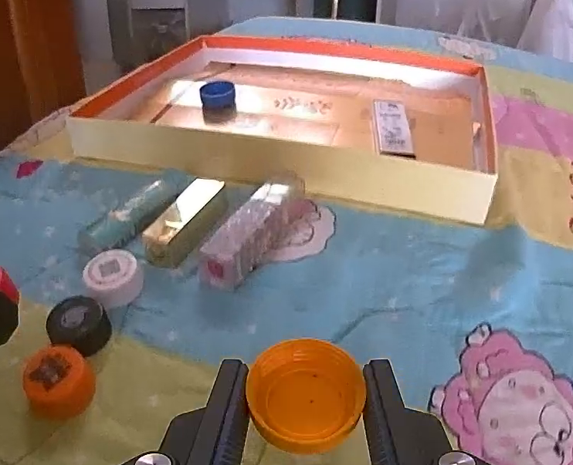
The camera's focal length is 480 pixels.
which one closer to camera, the spot at (163, 180) or the spot at (432, 434)? the spot at (432, 434)
The spot at (105, 72) or the spot at (110, 339): which one is nearer the camera? the spot at (110, 339)
In this picture, how far from the camera is the spot at (27, 277)? No need to be exact. Spell it out. twenty-three centimetres
How far is the spot at (115, 221) from me, looking through this camera? No need to be exact. Spell it out. twenty-six centimetres
